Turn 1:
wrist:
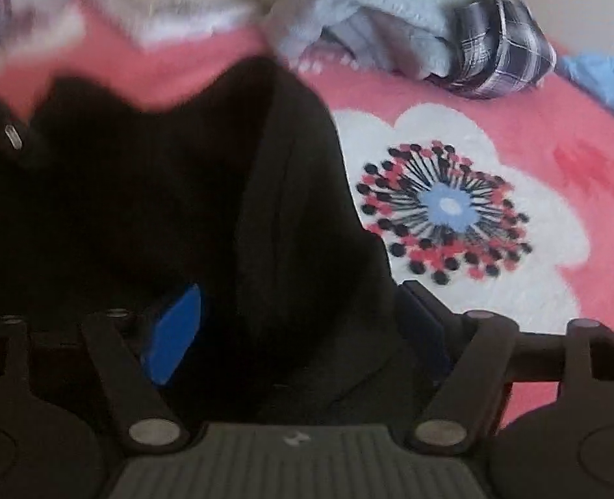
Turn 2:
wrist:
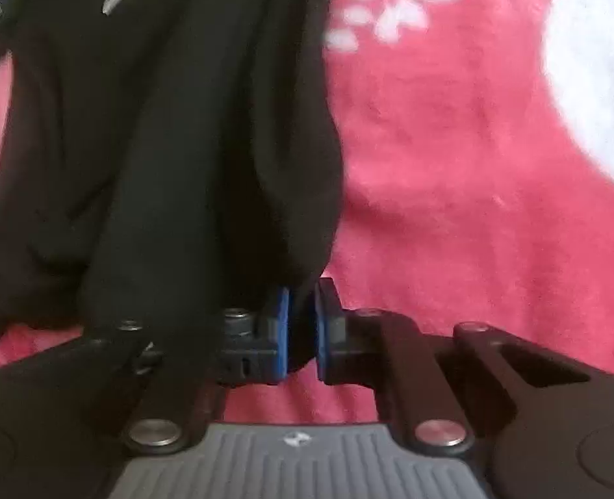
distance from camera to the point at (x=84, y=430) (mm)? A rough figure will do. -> ~58 mm
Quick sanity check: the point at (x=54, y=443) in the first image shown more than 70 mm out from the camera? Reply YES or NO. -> NO
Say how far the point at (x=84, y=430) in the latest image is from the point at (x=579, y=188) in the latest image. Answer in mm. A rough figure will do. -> ~132 mm
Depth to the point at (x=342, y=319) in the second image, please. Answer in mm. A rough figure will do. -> ~100 mm
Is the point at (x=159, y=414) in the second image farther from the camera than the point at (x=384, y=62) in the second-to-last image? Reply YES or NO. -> NO
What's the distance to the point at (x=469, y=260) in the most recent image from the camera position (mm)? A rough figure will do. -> ~139 mm
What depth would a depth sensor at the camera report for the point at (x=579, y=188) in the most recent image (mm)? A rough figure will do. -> ~123 mm
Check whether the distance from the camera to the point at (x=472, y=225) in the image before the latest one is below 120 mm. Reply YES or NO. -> NO
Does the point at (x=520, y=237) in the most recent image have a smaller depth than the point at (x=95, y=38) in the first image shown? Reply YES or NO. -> YES
